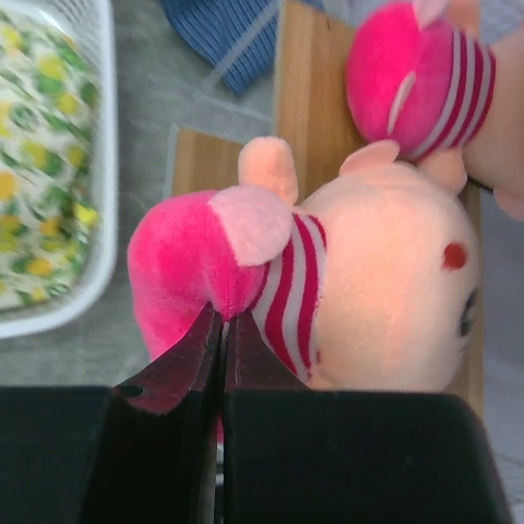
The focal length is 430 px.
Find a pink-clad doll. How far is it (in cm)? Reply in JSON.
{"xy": [355, 278], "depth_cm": 15.5}
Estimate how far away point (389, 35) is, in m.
0.24
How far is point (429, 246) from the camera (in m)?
0.16
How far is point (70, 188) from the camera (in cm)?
38.4
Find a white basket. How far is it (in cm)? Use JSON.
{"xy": [85, 21], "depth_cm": 41.6}
